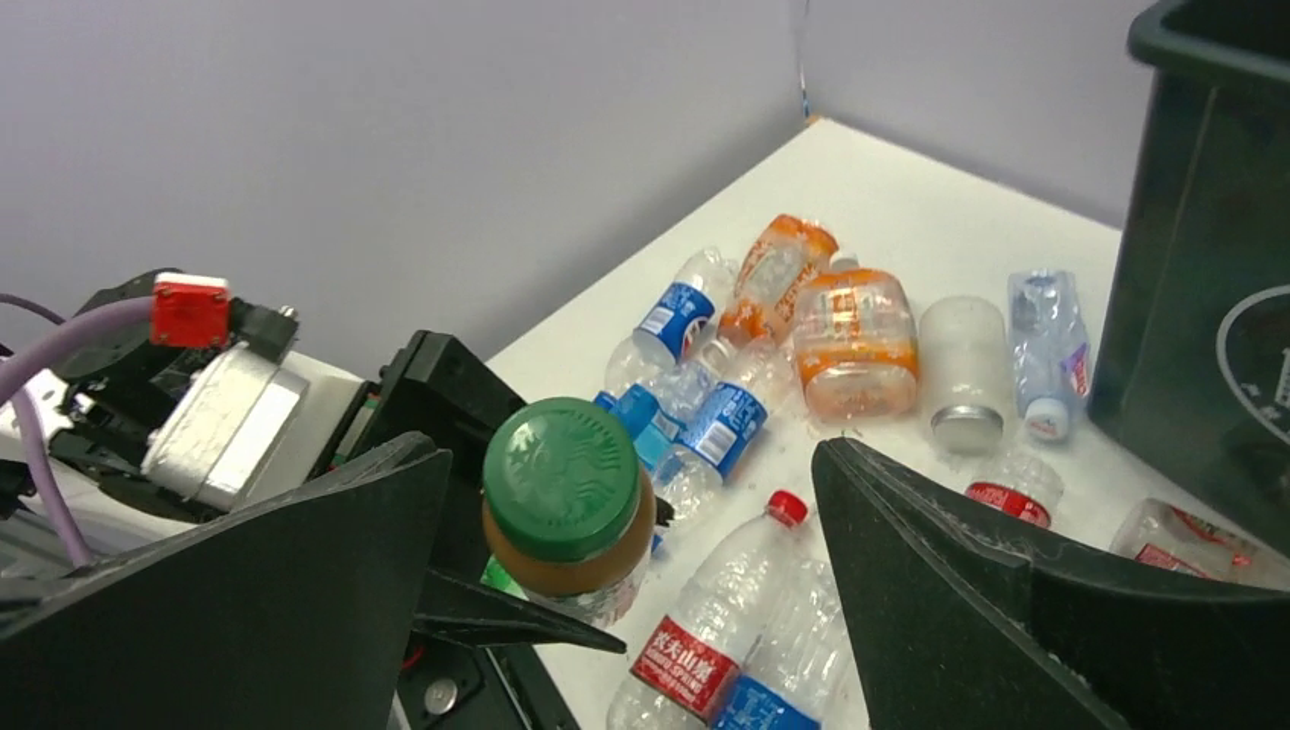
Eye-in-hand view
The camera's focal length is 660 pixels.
What's the minimum gripper opening that fits around the orange bottle at x=852, y=326?
1) 10.6 cm
2) 15.1 cm
Answer: 1)
Is the green cap small enough across to fit a 6.1 cm opening?
1) No
2) Yes
Answer: 2)
Farther one, the green cap or the orange bottle at x=852, y=326?
1) the orange bottle
2) the green cap
Answer: 1)
